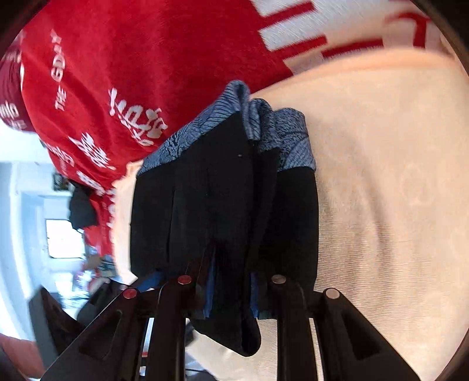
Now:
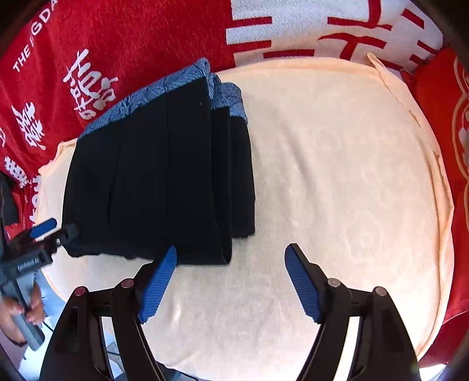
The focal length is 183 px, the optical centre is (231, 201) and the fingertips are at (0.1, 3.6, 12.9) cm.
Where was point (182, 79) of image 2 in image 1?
[213, 118]
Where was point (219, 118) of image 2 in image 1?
[265, 168]
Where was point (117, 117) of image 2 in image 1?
[168, 158]
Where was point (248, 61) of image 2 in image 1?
[306, 65]
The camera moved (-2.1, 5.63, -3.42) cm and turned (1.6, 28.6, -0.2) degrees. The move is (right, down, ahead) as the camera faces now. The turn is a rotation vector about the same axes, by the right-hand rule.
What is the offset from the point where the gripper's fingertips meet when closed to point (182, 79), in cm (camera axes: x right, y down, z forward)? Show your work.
Match in image 1: (213, 118)
Lens distortion: too large to triangulate
Estimated depth ≈ 14.3 cm
Right of the camera ≈ -4.8 cm
Down from the camera ≈ -11.7 cm
Offset = (right, down, depth) - fingertips = (-4.8, -11.7, 14.3) - (0.1, 3.6, 12.9) = (-4.9, -15.3, 1.4) cm
If I closed now, would that point be between the fingertips? no
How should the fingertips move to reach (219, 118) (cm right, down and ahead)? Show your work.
Match in image 1: (265, 168)
Lens distortion: too large to triangulate
Estimated depth ≈ 14.2 cm
Right of the camera ≈ -1.0 cm
Down from the camera ≈ -6.9 cm
Offset = (right, down, depth) - fingertips = (-1.0, -6.9, 14.2) - (0.1, 3.6, 12.9) = (-1.1, -10.5, 1.3) cm
If I closed now, would that point be between the fingertips? no
